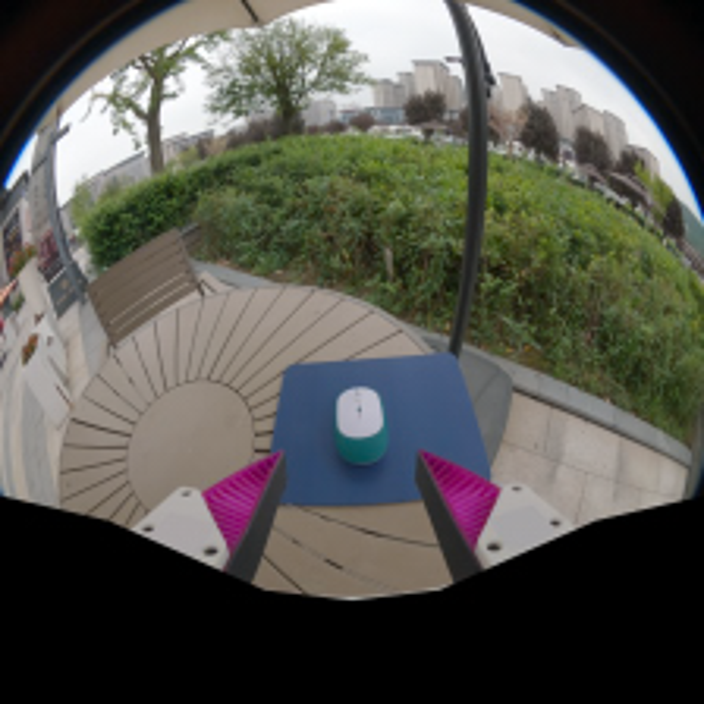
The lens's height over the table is 302 mm.
